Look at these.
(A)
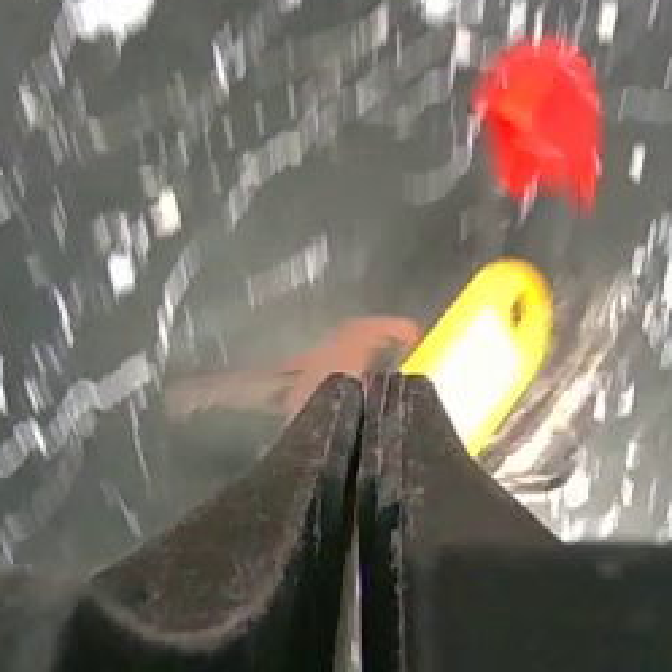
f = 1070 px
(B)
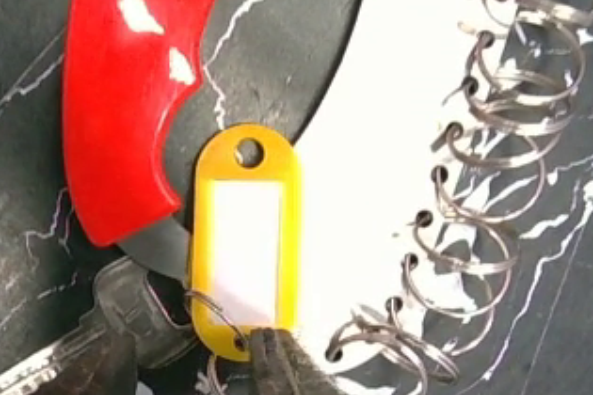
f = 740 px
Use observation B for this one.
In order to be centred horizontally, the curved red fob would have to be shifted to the right.
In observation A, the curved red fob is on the right.
